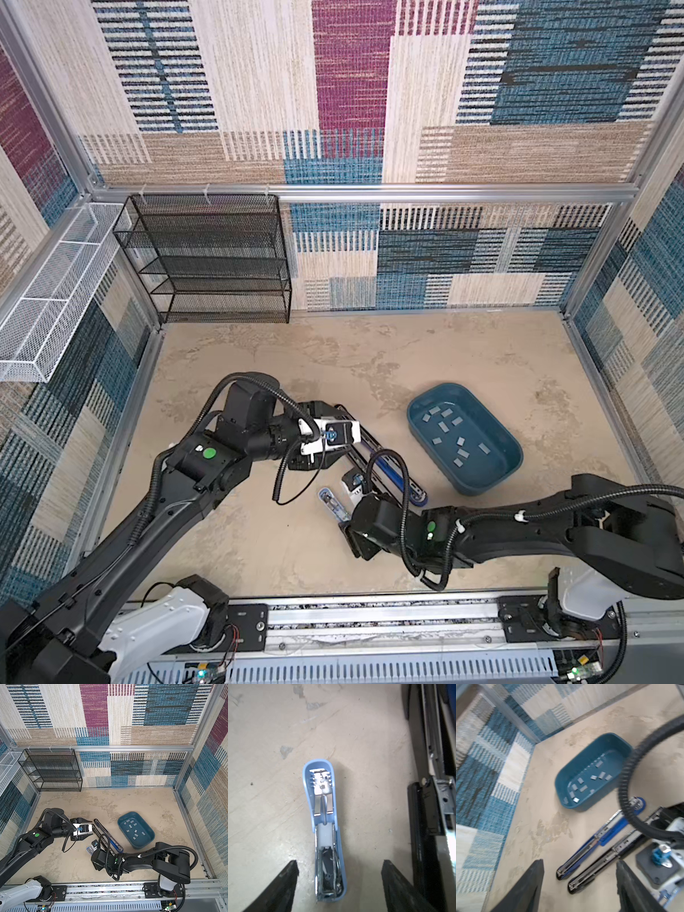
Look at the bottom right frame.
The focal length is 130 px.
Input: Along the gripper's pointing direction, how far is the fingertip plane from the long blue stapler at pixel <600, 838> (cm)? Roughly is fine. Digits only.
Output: 17
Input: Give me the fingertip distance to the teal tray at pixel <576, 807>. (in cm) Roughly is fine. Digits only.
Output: 26
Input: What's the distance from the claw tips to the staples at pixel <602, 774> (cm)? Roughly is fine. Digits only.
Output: 35
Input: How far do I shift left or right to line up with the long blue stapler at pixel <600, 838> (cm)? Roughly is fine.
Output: right by 6
